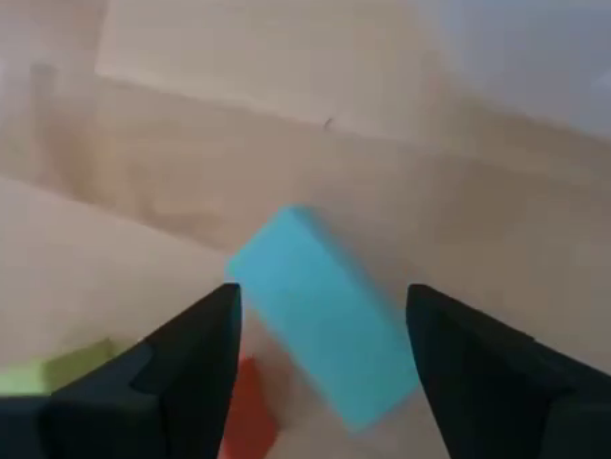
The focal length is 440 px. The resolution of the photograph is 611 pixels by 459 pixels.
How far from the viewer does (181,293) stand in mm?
153

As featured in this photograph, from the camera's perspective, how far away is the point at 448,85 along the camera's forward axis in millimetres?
124

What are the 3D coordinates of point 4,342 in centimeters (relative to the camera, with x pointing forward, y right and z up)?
(18.0, -12.8, -4.8)

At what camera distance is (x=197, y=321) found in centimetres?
8.0

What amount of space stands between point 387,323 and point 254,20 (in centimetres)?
10.4

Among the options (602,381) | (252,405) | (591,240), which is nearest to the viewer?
(602,381)

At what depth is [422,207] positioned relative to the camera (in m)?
0.127

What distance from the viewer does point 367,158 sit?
0.131 m

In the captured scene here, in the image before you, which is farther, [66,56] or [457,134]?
[66,56]

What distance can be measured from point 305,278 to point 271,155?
0.137ft

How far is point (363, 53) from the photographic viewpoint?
131mm

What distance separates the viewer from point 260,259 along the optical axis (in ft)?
0.435

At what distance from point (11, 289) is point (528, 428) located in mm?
194

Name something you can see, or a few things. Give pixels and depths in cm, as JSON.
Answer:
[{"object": "teal block", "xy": [324, 334], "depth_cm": 12.5}]

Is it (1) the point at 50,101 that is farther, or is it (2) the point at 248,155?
(1) the point at 50,101

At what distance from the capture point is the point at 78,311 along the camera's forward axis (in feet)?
0.550

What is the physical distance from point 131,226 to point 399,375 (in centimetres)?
10.6

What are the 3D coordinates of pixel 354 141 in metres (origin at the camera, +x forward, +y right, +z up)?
(0.132, 0.015, 0.027)
